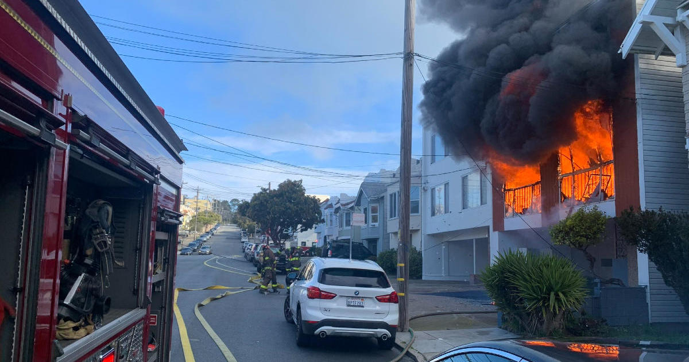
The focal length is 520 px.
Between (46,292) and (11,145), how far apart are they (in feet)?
2.35

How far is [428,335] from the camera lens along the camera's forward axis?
1012 cm

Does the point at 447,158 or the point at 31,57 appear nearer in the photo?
the point at 31,57

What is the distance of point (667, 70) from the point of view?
11477mm

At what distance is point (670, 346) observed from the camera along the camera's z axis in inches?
104

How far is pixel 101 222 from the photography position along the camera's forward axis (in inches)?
153

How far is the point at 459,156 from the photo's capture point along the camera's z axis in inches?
707

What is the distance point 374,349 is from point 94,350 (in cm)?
680

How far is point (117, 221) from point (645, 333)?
9.45m

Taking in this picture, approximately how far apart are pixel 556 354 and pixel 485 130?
43.5 feet

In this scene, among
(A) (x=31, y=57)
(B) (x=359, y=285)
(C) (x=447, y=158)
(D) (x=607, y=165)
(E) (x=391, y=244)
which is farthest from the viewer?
(E) (x=391, y=244)

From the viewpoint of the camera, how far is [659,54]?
428 inches

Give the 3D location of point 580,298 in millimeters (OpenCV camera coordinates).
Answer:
(4276, 2130, 9445)

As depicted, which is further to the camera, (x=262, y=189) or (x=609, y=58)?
(x=262, y=189)

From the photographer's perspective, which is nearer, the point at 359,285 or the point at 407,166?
the point at 359,285

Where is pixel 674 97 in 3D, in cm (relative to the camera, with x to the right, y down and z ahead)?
(725, -182, 1145)

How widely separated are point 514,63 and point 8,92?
14.8m

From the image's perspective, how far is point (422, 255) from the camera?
2683 centimetres

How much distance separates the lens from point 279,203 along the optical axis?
153ft

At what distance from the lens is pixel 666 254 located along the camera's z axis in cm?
877

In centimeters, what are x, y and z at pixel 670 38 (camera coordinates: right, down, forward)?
(626, -273, 1000)

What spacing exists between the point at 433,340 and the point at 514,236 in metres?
9.57

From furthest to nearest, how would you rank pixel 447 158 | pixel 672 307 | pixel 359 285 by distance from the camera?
pixel 447 158 > pixel 672 307 > pixel 359 285
